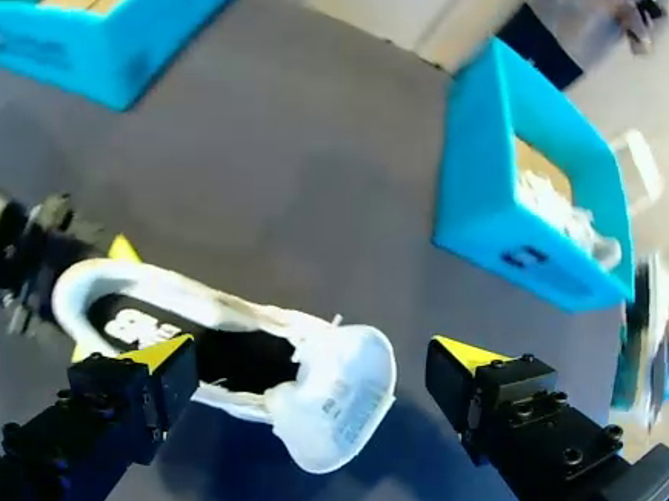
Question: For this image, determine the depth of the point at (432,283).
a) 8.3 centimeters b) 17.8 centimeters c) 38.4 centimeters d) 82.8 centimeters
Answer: c) 38.4 centimeters

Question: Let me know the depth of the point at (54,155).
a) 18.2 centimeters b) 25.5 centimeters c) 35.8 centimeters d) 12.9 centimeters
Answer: b) 25.5 centimeters

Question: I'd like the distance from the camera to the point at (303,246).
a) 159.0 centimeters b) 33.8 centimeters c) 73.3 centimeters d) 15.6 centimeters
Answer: b) 33.8 centimeters

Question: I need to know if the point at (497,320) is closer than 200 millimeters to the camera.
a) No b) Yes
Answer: a) No

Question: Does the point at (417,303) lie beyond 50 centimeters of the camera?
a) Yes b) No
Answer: b) No

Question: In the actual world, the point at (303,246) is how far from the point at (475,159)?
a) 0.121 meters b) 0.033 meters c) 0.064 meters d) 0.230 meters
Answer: d) 0.230 meters

